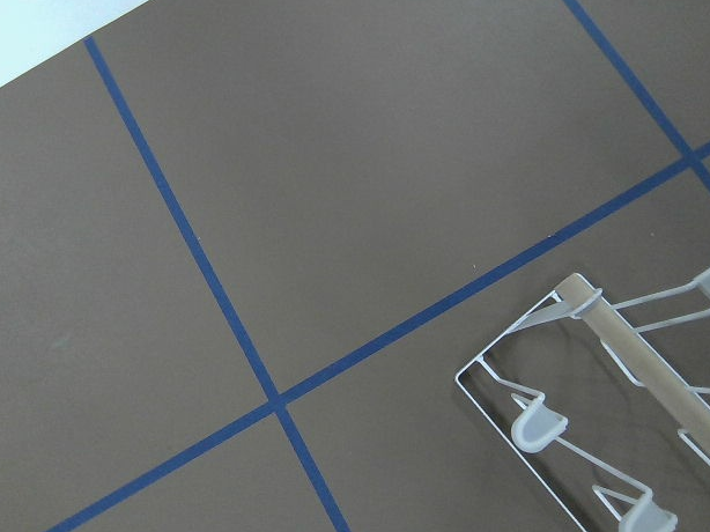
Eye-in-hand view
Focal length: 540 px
Estimate the real-world distance between the spot at pixel (513, 199) and the spot at pixel (371, 278).
The actual distance between the spot at pixel (513, 199) and the spot at pixel (371, 278) is close to 139 millimetres.
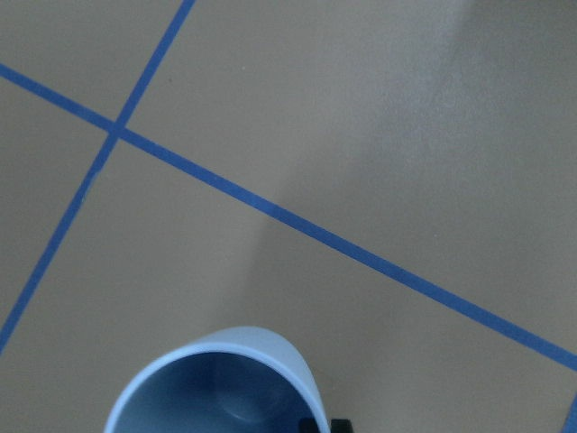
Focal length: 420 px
Estimate the real-world distance between the spot at pixel (548, 308) and the spot at pixel (375, 156).
The actual distance between the spot at pixel (548, 308) and the spot at pixel (375, 156) is close to 165 millimetres.
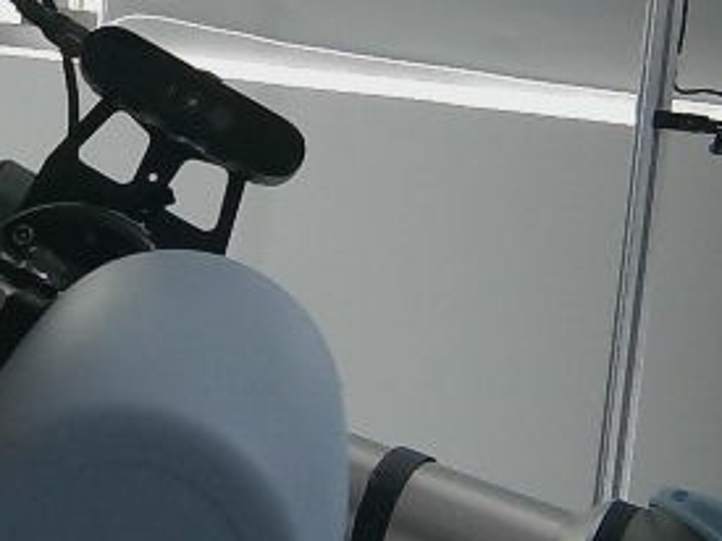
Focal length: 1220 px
Estimate the real-world distance between the spot at pixel (80, 271) and the spot at pixel (250, 502).
The actual distance between the spot at pixel (80, 271) and the spot at pixel (250, 502) is close to 190 millimetres.
